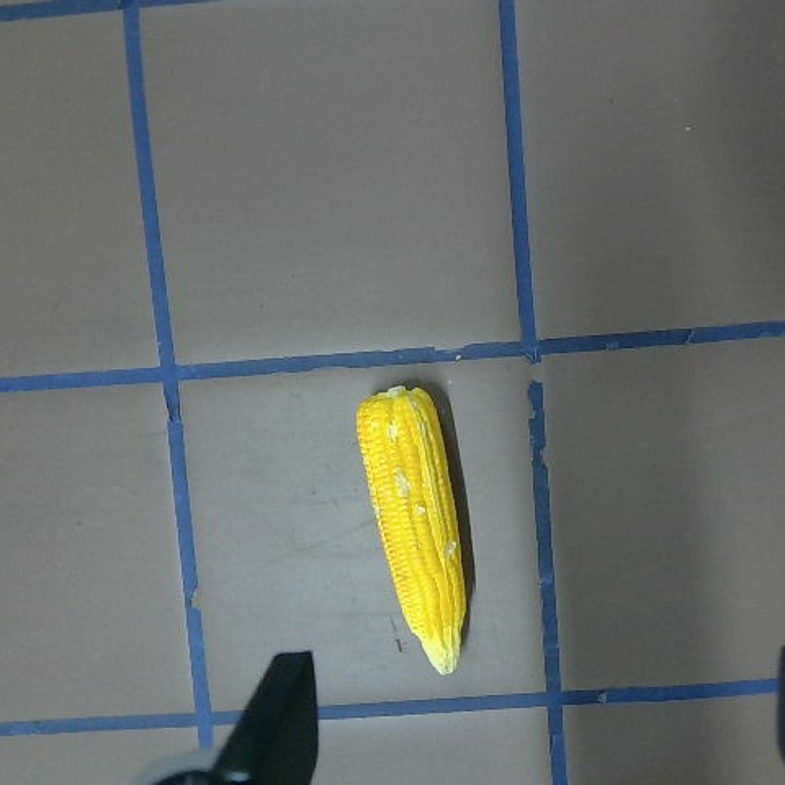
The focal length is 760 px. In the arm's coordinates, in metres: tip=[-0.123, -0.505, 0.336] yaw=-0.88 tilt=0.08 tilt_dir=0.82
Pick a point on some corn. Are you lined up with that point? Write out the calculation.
Corn: at (399, 429)
Going straight down, the gripper lands at: (510, 463)
Error right in the picture ≈ -0.068 m
Error up in the picture ≈ 0.028 m
Picture right, in the arm's axes = (cos(yaw), sin(yaw)) = (cos(-0.88), sin(-0.88)) = (0.637, -0.771)
Picture up, in the arm's axes = (-sin(yaw), cos(yaw)) = (0.771, 0.637)
Move = error right × picture right + error up × picture up = -0.068 × (0.637, -0.771) + 0.028 × (0.771, 0.637) = (-0.022, 0.070) m
Target = tip + move = (-0.123, -0.505) + (-0.022, 0.070) = (-0.145, -0.435) m
Distance to move = √((-0.022)² + 0.070²) = 0.073 m
Lined up (within 0.02 m)? 0.073 ≥ 0.02, so no
